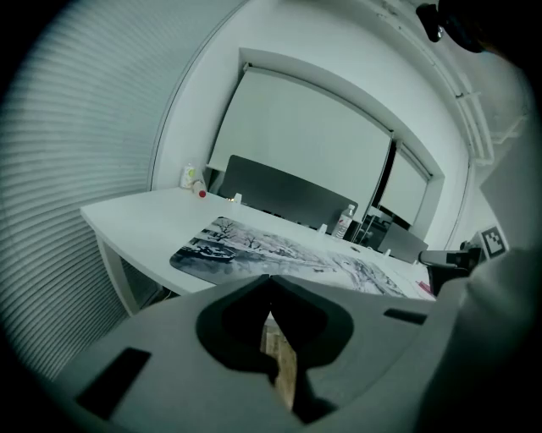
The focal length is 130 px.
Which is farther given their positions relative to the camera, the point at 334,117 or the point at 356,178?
the point at 356,178

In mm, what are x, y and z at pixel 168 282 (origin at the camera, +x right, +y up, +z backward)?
(-169, -111, -161)

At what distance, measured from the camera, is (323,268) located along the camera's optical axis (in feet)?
1.21

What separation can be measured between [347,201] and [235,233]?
65.0 centimetres

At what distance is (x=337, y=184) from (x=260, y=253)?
787mm

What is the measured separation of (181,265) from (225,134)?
0.85m

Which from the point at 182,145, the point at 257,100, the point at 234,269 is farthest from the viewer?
the point at 257,100

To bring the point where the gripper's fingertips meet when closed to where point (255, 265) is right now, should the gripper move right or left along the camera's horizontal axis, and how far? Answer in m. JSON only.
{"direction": "left", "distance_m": 0.045}

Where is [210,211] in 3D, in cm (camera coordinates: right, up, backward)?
(-24.3, 1.5, -48.2)

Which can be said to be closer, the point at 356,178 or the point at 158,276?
the point at 158,276

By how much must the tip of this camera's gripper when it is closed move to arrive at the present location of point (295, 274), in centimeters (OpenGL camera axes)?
(5.4, -9.8, -19.1)

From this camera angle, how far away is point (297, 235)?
56.5 cm

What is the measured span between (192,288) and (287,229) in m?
0.48

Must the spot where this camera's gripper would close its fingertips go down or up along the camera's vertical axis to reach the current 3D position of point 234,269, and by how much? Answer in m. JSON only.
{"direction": "down", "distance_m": 0.061}

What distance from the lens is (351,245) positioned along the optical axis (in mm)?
708

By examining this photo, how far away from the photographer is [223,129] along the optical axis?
73.8cm

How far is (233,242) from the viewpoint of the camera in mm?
342

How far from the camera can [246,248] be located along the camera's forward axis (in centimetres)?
33.8

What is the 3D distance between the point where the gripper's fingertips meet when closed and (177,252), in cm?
23.2

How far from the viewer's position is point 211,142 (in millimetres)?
765

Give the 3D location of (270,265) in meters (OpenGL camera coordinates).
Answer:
(-0.002, -0.125, -0.303)

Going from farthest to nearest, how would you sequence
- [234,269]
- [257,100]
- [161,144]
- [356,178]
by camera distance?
[356,178] → [257,100] → [161,144] → [234,269]

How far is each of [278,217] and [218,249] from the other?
47.1 cm

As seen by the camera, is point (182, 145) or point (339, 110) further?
point (339, 110)

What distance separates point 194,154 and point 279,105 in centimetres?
63.6

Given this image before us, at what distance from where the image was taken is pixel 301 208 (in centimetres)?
70.5

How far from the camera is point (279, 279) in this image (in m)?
0.09
